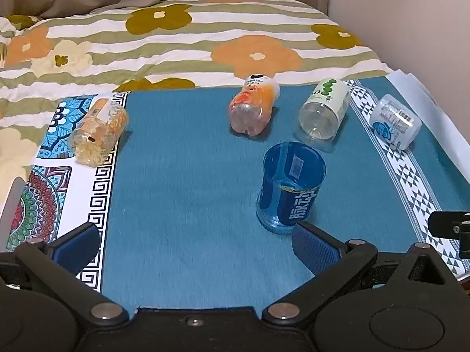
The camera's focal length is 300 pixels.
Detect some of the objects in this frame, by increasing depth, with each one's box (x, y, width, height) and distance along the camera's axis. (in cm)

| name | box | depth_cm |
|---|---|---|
| clear plastic bottle | [69, 98, 60, 69] | 37.1 |
| clear plastic bottle | [369, 94, 53, 56] | 37.4 |
| clear plastic bottle | [298, 78, 53, 64] | 39.0 |
| clear plastic bottle | [228, 74, 51, 62] | 39.3 |

